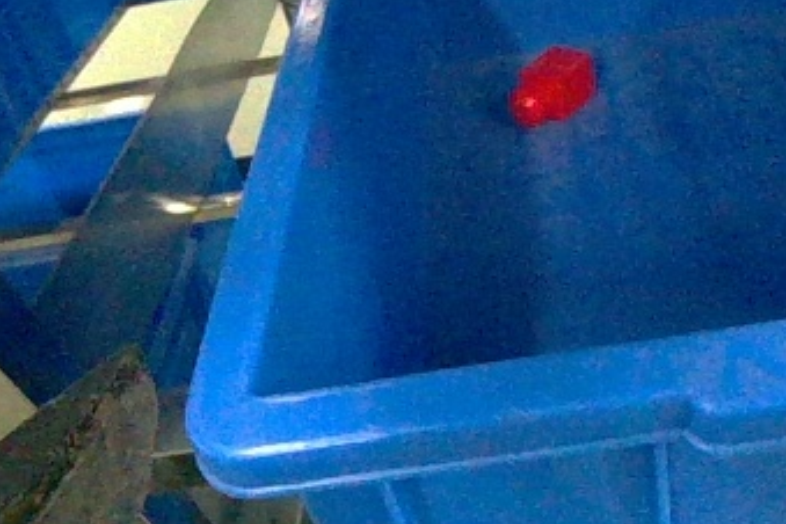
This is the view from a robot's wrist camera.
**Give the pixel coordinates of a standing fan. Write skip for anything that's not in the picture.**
skip

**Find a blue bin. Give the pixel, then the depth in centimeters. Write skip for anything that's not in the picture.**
(x=627, y=390), 19.9 centimetres

